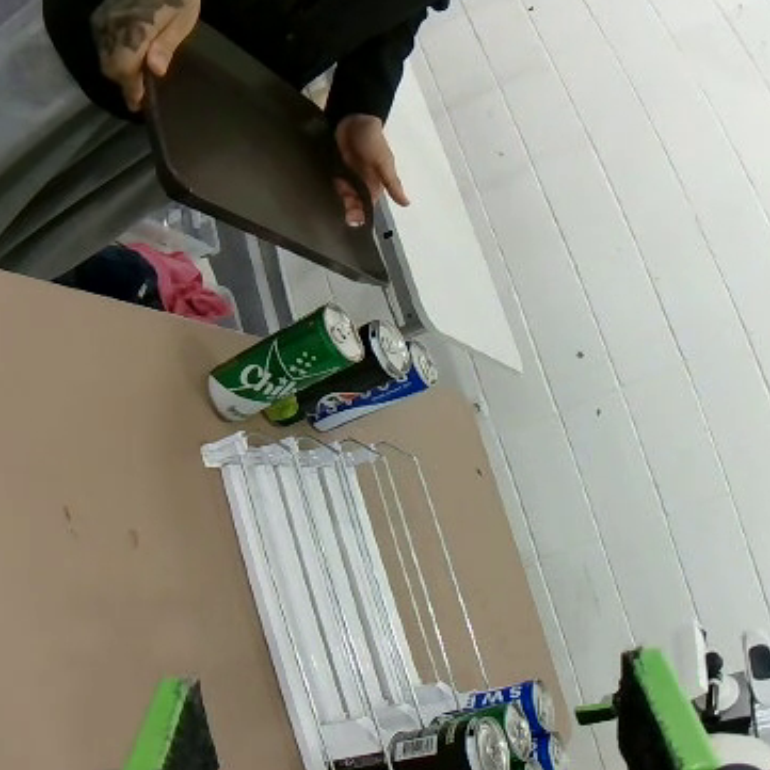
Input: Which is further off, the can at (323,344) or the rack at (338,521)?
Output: It's the rack.
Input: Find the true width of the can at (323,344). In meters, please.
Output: Somewhere near 0.047 meters.
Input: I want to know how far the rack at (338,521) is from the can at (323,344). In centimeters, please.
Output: My estimate is 21.3 centimeters.
